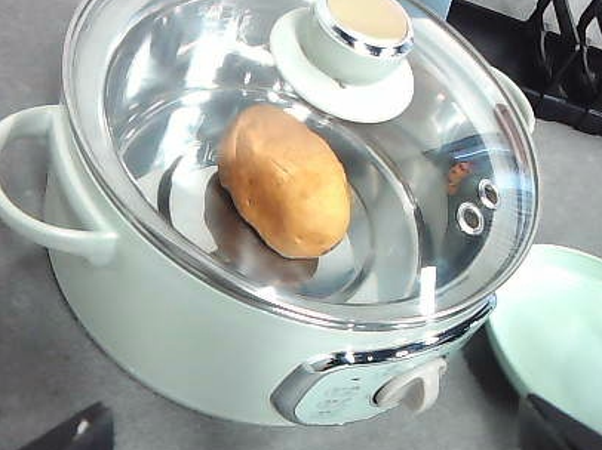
camera-to-surface at (507, 110) distance = 39 cm
depth reading for the surface at (269, 289) = 27 cm
closer to camera (the surface at (199, 71) vs the surface at (113, 128)) = the surface at (113, 128)
measured depth of the surface at (223, 119) = 43 cm
the surface at (275, 45) depth estimate = 31 cm
the surface at (67, 5) depth from viewpoint = 52 cm
